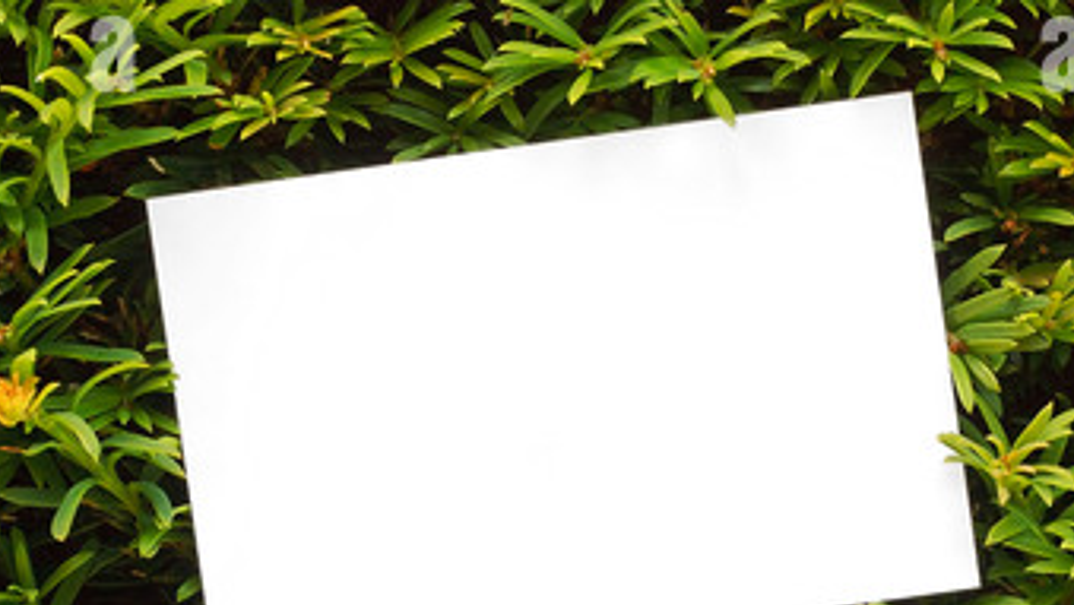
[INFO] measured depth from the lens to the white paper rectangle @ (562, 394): 611 mm.
